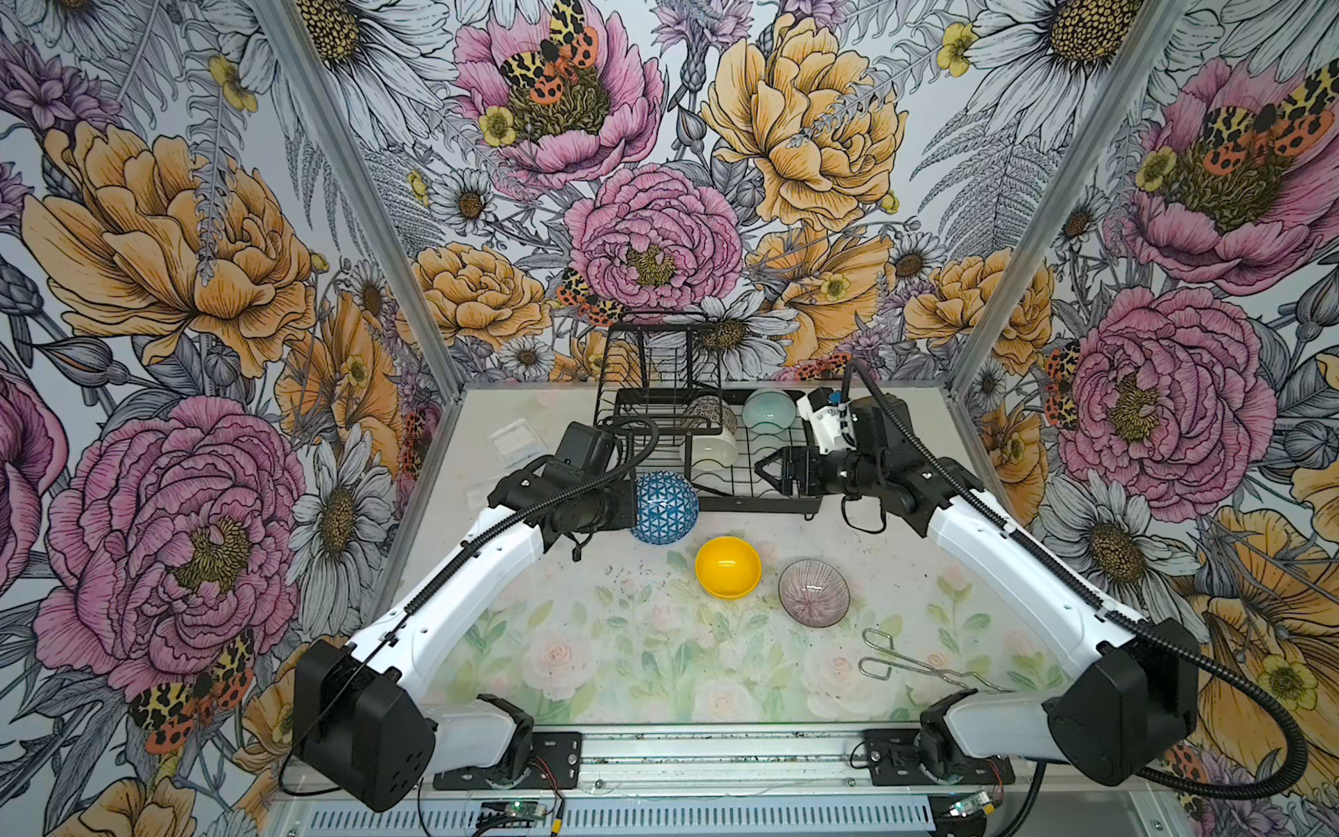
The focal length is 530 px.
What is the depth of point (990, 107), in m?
0.835
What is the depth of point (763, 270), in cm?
105.4
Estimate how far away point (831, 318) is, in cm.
114.3
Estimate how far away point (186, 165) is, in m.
0.602
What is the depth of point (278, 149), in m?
0.749
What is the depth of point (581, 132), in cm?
85.9
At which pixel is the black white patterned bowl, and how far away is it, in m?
(718, 415), 0.855 m
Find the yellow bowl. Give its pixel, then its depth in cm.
(729, 568), 92.1 cm
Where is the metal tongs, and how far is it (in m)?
(883, 669), 0.839 m
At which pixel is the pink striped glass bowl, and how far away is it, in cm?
(812, 592), 90.7 cm
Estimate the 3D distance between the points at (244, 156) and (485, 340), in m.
0.542
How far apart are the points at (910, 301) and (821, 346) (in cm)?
20.2
